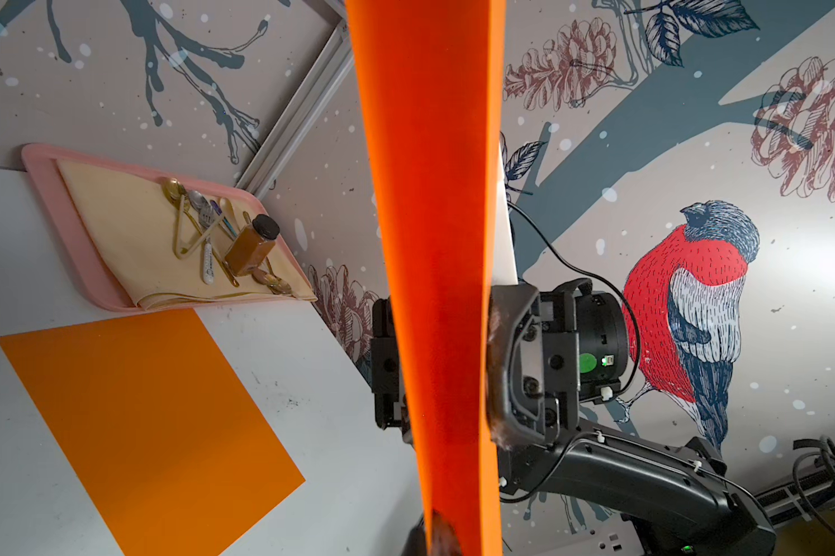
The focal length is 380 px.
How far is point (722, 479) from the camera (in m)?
0.311
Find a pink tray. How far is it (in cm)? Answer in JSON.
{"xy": [100, 284], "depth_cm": 47.3}
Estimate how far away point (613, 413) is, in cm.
66.6
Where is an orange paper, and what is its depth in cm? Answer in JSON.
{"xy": [185, 468], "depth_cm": 43.1}
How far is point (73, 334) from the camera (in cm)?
42.4
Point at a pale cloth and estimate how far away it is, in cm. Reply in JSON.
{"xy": [126, 210], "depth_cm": 56.0}
